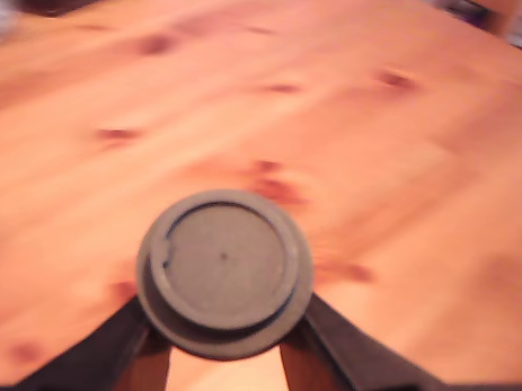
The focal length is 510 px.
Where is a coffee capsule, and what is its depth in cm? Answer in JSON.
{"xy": [224, 272], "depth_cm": 9.9}
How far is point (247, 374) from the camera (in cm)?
28.6
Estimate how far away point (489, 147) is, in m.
0.429
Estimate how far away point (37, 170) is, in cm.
39.4
